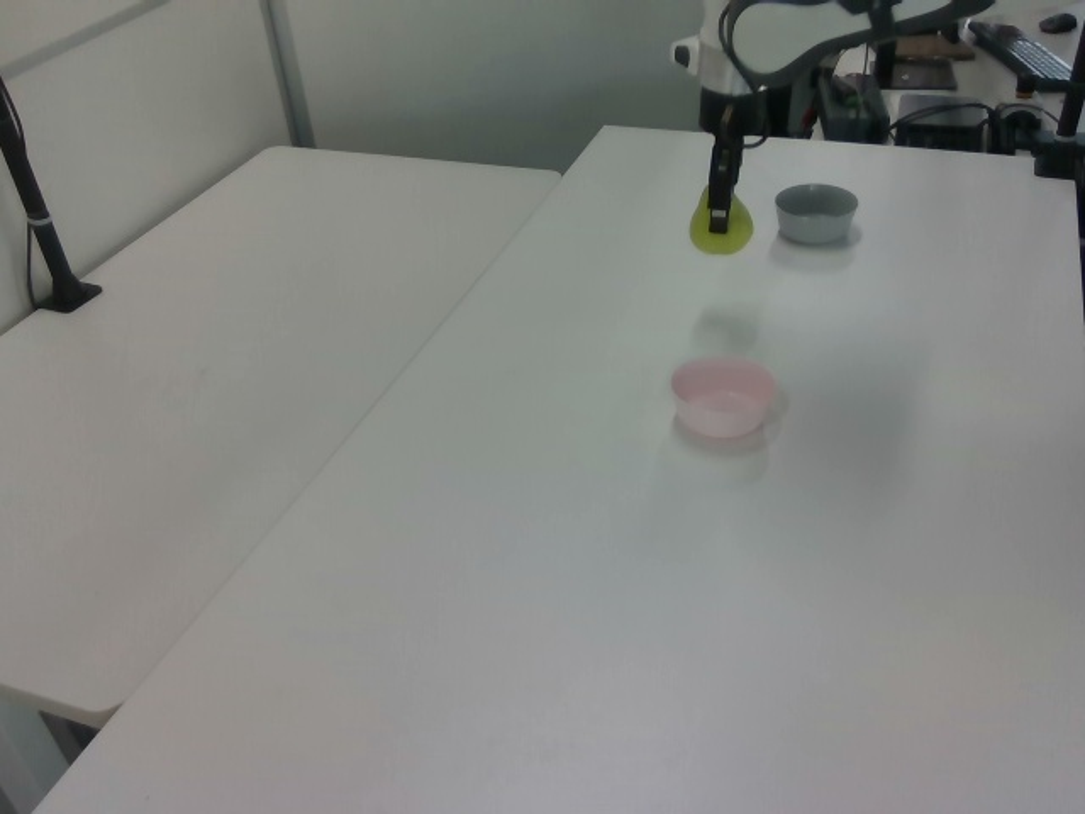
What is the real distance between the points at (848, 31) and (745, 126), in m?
0.231
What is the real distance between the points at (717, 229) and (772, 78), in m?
0.267
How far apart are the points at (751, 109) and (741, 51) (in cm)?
16.2
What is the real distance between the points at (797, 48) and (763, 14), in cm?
4.6
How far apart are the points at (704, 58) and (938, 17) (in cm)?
29.1
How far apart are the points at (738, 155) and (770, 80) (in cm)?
19.6
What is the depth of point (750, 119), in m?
1.177
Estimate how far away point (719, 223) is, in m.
1.256
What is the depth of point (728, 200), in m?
1.213
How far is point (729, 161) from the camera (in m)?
1.202
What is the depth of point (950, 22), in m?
0.922
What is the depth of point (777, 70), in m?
1.007
